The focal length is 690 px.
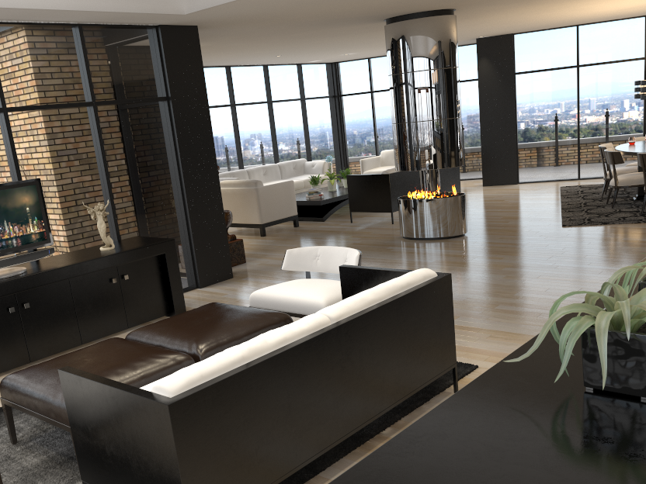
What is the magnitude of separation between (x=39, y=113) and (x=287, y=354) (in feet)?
14.2

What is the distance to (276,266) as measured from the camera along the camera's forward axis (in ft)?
27.0

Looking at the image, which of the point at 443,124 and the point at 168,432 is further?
the point at 443,124

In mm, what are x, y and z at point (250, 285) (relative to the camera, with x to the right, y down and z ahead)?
(-785, 476, 7388)

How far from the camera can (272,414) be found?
290 centimetres

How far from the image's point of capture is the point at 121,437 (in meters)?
2.77

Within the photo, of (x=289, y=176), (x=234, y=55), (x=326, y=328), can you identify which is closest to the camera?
(x=326, y=328)

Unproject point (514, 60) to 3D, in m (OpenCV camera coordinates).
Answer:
(3.51, -3.33, 12.89)

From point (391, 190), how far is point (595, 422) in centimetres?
896

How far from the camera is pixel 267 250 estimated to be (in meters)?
9.32

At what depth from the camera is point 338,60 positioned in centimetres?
1466

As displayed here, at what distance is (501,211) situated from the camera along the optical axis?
10.4 m

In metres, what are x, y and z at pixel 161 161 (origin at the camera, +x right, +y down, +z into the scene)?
(-1.68, -0.83, 7.18)

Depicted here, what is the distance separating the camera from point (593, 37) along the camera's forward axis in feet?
40.8

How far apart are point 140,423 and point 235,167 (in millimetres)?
10847

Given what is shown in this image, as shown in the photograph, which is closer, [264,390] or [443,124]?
[264,390]

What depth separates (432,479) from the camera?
1203 millimetres

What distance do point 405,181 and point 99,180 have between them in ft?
16.9

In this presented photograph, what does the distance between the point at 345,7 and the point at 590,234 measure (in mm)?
3837

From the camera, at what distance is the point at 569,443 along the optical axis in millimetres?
1282

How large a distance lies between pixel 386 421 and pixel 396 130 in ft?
18.3

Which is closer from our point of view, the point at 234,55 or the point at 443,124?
the point at 443,124

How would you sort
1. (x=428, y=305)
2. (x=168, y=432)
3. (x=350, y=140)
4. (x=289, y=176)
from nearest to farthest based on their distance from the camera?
(x=168, y=432) → (x=428, y=305) → (x=289, y=176) → (x=350, y=140)
